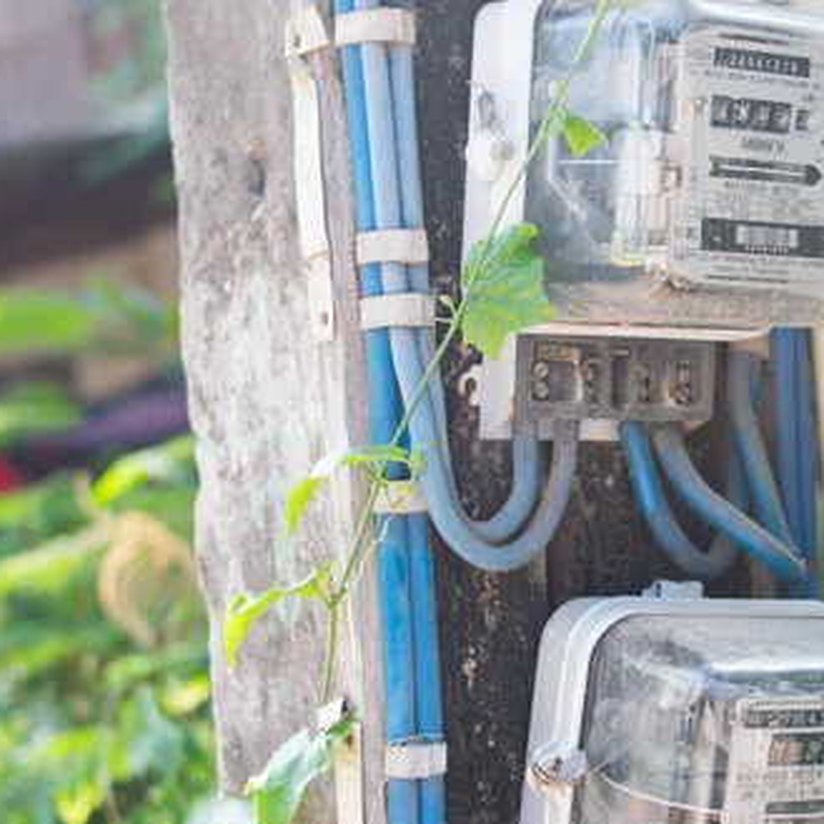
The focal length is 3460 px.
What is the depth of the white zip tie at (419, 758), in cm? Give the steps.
Edges: (383, 763), (447, 759)
Physical size ≈ 1.9 cm
Apparent size = √((447 − 383)² + (763 − 759)²) = 64 px
Distance = focal length × physical size ÷ apparent size = 3460 × 1.9 ÷ 64 = 102.7 cm
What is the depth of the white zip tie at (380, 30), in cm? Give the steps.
Edges: (334, 28), (416, 26)
Physical size ≈ 2.5 cm
Apparent size = √((416 − 334)² + (28 − 26)²) = 82 px
Distance = focal length × physical size ÷ apparent size = 3460 × 2.5 ÷ 82 = 105.5 cm
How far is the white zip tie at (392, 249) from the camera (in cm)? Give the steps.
Edges: (355, 248), (428, 246)
Physical size ≈ 2.3 cm
Apparent size = √((428 − 355)² + (248 − 246)²) = 73 px
Distance = focal length × physical size ÷ apparent size = 3460 × 2.3 ÷ 73 = 109.0 cm
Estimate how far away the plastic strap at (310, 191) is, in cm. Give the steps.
Edges: (308, 0), (315, 341)
Physical size ≈ 10.7 cm
Apparent size = √((315 − 308)² + (341 − 0)²) = 341 px
Distance = focal length × physical size ÷ apparent size = 3460 × 10.7 ÷ 341 = 108.6 cm
